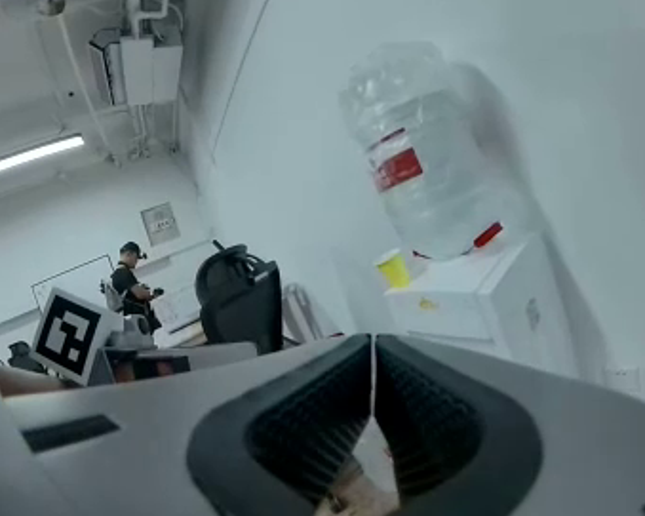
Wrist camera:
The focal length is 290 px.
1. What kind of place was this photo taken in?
It was taken indoors, in a white-walled room with exposed pipes on the ceiling.
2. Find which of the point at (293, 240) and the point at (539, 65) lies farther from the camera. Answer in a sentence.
Looking at the point at (293, 240) and the point at (539, 65), the one further back is the point at (293, 240).
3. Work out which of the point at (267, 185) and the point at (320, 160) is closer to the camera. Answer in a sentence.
Depth-wise, of the point at (267, 185) and the point at (320, 160), the nearer is the point at (320, 160).
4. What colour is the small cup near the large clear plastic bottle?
Yellow
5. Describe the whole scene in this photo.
A gripper with dark, ridged fingers fills the bottom of a tilted view of a white room. On the right, a large clear plastic bottle with a red label and a small cup are by a white box-like stand against the wall. On the left are a black chair, a black-and-white square marker and a person in a dark cap and dark clothes, with a lit ceiling light above.
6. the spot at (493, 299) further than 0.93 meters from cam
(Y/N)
N
